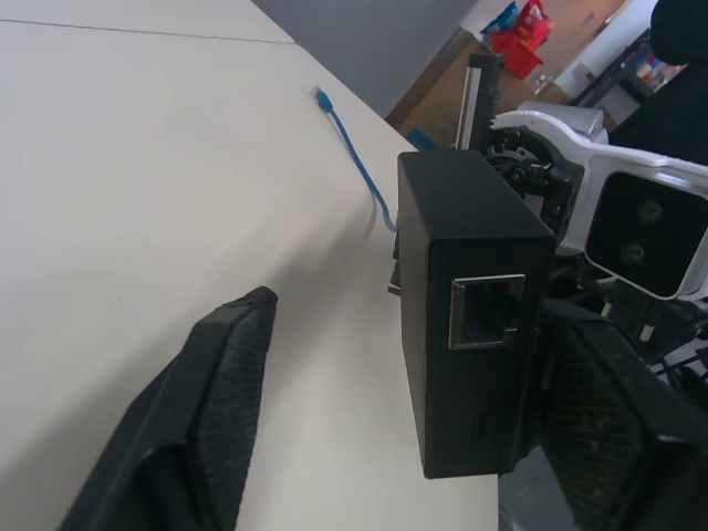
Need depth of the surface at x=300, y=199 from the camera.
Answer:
12.2 inches from the camera.
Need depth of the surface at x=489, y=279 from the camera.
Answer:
2.8 inches from the camera.
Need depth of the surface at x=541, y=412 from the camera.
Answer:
3.3 inches from the camera.
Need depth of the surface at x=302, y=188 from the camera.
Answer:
12.7 inches from the camera.
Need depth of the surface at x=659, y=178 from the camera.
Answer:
5.9 inches from the camera.
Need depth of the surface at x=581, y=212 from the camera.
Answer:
6.8 inches from the camera.
